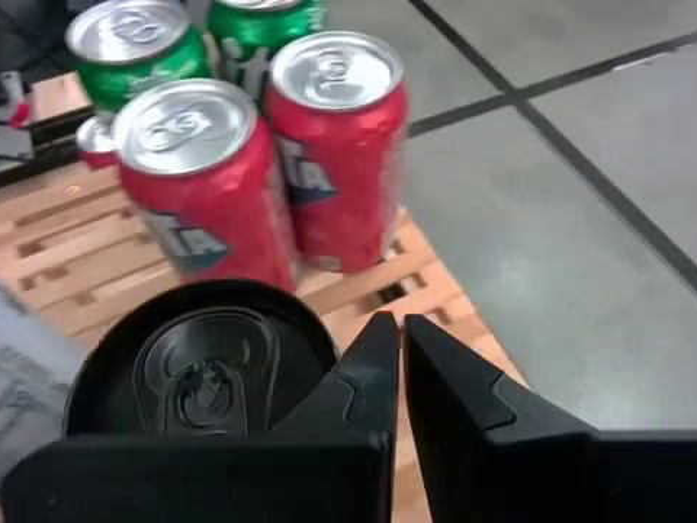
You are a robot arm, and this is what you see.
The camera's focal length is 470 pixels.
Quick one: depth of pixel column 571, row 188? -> 1.64 metres
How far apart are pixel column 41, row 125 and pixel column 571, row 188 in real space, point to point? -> 1.58 metres
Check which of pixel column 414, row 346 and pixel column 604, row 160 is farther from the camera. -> pixel column 604, row 160
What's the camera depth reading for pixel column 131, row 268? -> 0.30 metres
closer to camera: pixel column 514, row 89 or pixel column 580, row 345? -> pixel column 580, row 345
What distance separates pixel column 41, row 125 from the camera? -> 0.59 metres
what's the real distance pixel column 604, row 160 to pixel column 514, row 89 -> 0.49 metres
